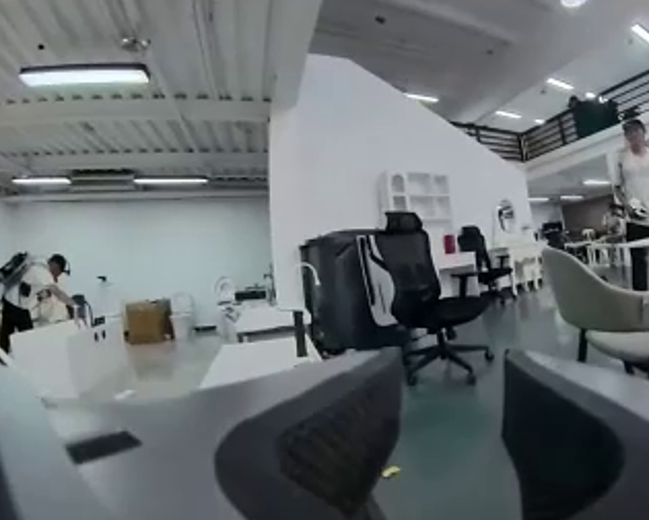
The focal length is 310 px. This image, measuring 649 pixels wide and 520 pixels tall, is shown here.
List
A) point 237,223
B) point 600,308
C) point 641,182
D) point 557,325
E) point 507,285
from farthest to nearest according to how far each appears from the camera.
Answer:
point 237,223 → point 507,285 → point 557,325 → point 641,182 → point 600,308

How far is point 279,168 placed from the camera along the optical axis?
3098mm

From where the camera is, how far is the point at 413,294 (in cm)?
209.6

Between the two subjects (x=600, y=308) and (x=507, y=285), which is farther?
(x=507, y=285)

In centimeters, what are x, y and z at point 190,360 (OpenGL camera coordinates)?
(-187.2, -136.6, -452.1)

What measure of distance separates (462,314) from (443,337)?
0.940 ft

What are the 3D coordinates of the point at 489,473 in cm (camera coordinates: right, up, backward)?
(51.9, -81.9, -95.9)

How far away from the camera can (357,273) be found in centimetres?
263.4

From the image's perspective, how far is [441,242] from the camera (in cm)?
406.2

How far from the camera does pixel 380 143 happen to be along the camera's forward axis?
402.3cm

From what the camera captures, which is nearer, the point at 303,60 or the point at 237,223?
the point at 303,60

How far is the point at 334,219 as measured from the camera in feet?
12.441

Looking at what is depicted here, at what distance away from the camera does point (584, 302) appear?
737 millimetres

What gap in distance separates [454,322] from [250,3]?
8.604 feet

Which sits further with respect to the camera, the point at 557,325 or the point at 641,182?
the point at 557,325

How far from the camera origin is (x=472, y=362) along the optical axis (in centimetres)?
207.5

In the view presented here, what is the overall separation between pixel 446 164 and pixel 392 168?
943mm

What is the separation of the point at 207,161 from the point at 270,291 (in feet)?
10.020

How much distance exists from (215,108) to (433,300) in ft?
10.072

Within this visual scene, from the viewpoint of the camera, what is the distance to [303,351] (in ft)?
4.262

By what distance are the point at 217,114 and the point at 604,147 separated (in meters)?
6.566

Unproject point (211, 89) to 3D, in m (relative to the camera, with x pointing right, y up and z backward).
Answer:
(-1.300, 1.690, -3.146)

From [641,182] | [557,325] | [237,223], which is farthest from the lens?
[237,223]
